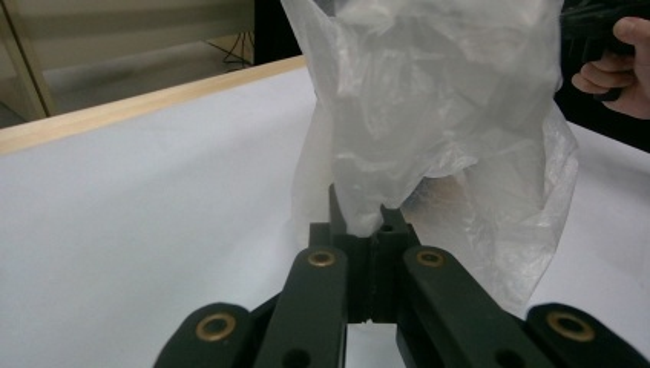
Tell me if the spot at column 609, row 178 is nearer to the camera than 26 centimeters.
No.
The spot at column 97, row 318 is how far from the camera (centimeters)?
~18.8 centimeters.
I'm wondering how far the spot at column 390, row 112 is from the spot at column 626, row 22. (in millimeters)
~360 millimeters.
